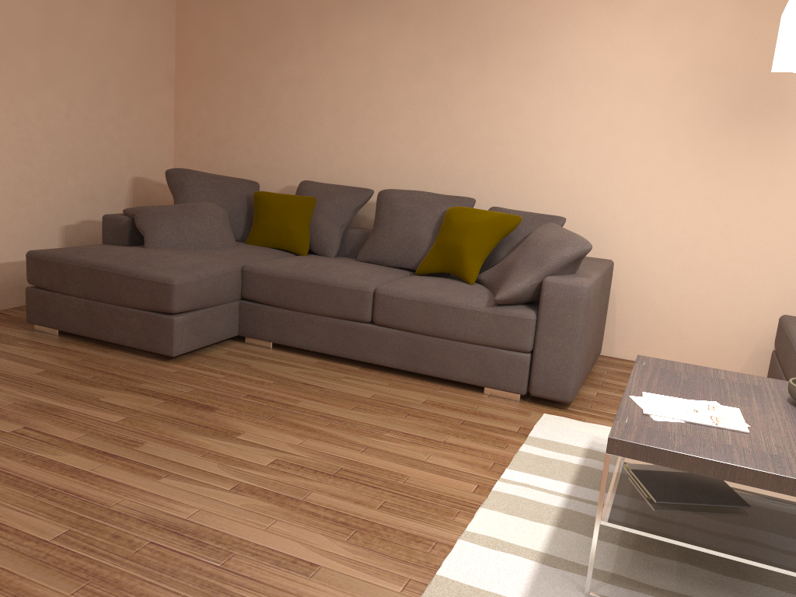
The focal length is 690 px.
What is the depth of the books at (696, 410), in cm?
242.9
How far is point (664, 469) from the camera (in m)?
2.52
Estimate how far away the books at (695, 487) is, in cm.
245.9
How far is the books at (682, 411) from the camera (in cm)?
244.5
